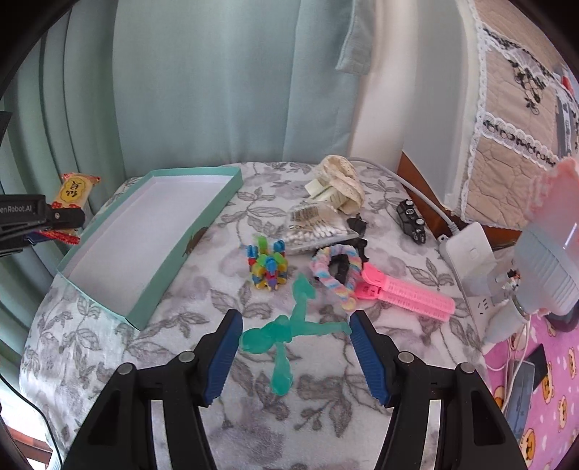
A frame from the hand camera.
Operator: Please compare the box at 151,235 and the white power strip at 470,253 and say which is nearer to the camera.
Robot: the white power strip
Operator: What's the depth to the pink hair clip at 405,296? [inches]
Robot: 7.4 in
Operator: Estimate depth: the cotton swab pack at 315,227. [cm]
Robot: 23.3 cm
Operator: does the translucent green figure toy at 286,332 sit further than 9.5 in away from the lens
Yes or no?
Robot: no
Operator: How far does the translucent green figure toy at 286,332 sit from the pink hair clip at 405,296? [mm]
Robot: 129 mm
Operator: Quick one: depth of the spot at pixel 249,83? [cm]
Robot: 29.3 cm
